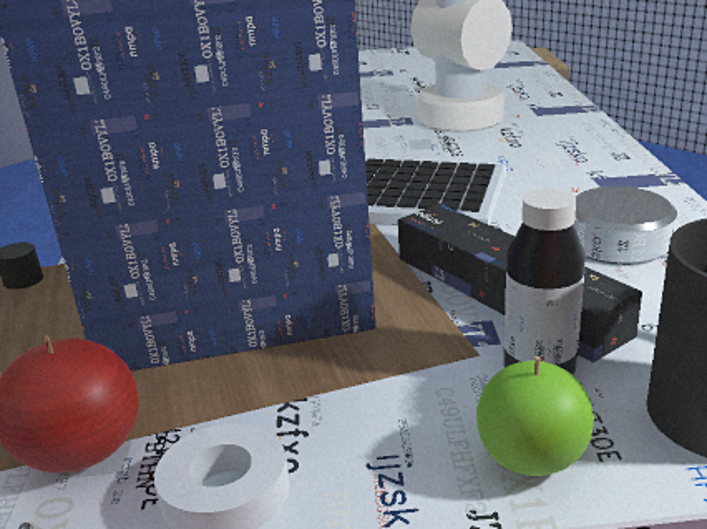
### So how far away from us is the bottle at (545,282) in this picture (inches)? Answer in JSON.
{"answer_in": 17.3}

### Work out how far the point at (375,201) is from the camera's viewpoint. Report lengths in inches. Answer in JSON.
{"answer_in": 27.9}

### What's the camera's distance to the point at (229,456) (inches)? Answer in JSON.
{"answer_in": 16.6}

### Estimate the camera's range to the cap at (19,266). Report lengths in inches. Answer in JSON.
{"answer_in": 24.6}

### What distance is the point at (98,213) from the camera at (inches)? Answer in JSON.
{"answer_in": 18.4}

